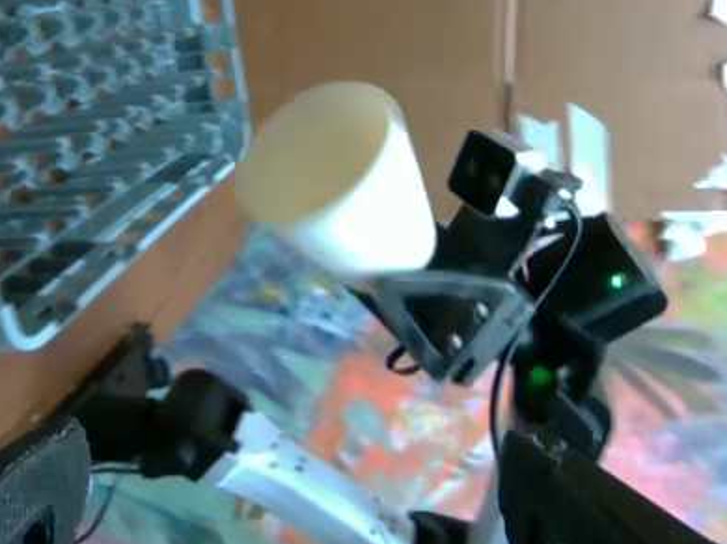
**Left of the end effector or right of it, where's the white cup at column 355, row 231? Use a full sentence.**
Measured against the claw, the white cup at column 355, row 231 lies right.

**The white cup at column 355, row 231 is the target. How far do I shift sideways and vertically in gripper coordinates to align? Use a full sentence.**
The in-plane displacement from the gripper axis to the white cup at column 355, row 231 amounts to 25 millimeters right and 40 millimeters down.

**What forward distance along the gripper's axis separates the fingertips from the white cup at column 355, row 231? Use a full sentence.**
Measured along the approach axis, the fingertips are short of the white cup at column 355, row 231 by 158 millimeters.

